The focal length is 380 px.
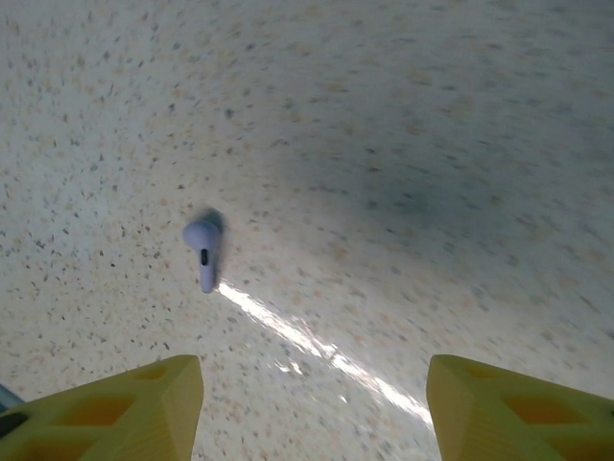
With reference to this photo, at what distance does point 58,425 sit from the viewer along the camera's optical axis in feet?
0.202

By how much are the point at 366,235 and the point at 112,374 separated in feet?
0.485

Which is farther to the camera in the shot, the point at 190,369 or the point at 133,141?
the point at 133,141

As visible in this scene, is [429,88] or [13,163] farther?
[13,163]

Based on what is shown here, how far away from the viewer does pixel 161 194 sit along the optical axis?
0.174m

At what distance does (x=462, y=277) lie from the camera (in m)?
0.150

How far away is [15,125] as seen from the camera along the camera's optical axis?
187 millimetres

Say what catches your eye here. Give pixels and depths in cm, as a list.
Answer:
- speckled table (432, 115): 14.6 cm

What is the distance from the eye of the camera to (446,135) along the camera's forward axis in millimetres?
145

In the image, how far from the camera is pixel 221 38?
0.160 metres

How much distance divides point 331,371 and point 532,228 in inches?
3.98

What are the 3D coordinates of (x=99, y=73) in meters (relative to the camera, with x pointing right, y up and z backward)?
(-0.098, 0.075, -0.174)

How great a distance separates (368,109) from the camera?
0.150 metres

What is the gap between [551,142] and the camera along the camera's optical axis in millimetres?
138

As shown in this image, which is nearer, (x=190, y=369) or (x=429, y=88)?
(x=190, y=369)

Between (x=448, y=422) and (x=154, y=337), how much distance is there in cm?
14.8

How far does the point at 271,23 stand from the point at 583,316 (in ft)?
0.558

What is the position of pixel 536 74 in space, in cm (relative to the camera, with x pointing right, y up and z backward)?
(8.4, 5.9, -13.6)
